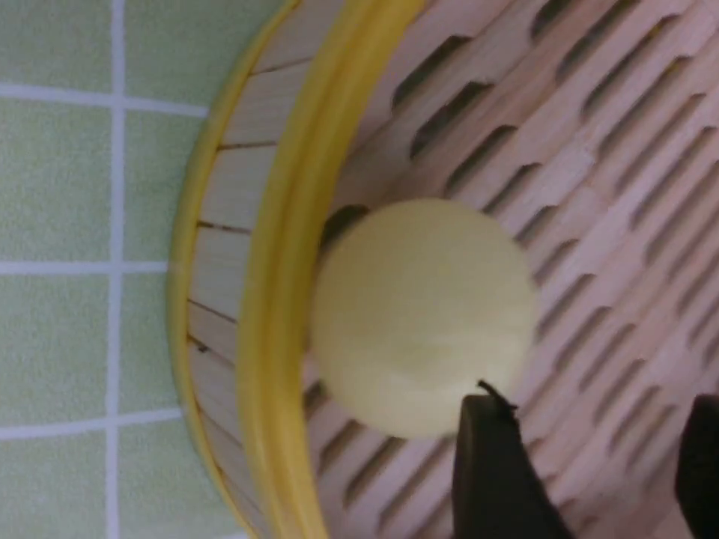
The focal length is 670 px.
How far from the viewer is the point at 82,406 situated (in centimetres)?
16.6

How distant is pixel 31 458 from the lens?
0.161m

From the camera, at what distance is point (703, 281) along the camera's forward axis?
0.245 m

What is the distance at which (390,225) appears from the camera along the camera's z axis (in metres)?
0.145

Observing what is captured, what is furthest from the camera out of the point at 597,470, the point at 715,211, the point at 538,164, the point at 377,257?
the point at 715,211

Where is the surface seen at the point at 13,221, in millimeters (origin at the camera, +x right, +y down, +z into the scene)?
(-79, -11, 153)

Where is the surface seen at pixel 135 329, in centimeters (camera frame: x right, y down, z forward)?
(-5.7, 1.5, 17.1)

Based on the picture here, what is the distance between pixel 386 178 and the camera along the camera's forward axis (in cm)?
16.4

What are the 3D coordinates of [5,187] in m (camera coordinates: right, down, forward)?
(-0.080, -0.019, 0.152)

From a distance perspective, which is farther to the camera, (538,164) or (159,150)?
(538,164)

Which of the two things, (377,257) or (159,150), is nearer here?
(377,257)

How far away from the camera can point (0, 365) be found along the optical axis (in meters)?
0.155

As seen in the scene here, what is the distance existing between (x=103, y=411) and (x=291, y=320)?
7.7cm

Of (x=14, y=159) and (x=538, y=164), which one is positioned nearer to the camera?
(x=14, y=159)

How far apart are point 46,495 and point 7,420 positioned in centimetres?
2.2

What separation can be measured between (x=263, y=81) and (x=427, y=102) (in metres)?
0.041

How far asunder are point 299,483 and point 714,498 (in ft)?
0.223

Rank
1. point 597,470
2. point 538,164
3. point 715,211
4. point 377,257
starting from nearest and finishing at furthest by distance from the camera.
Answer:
point 377,257 → point 538,164 → point 597,470 → point 715,211

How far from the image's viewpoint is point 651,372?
23.3cm

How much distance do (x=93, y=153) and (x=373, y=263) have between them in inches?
2.92

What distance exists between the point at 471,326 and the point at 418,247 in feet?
0.069

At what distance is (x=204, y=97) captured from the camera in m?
0.174

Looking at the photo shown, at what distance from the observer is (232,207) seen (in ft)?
0.484
